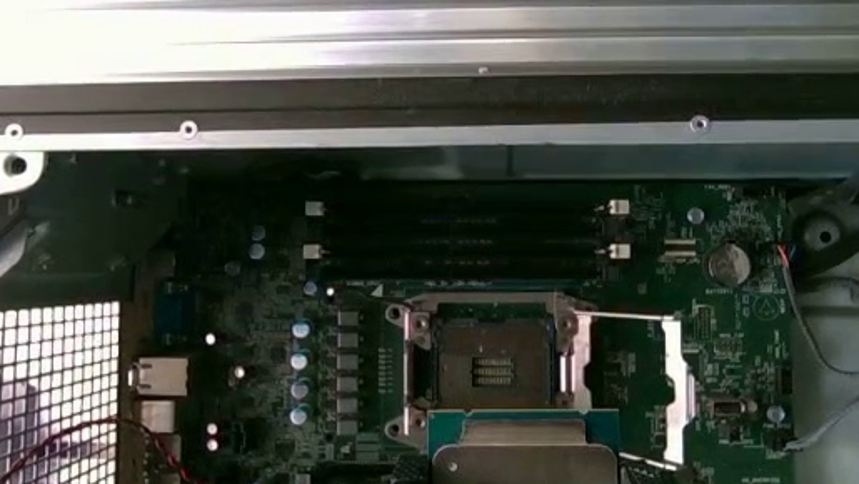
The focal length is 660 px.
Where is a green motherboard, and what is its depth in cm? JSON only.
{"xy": [284, 294], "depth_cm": 32.6}
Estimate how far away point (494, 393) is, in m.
0.32
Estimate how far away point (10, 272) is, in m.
0.20
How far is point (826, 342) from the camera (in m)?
0.33
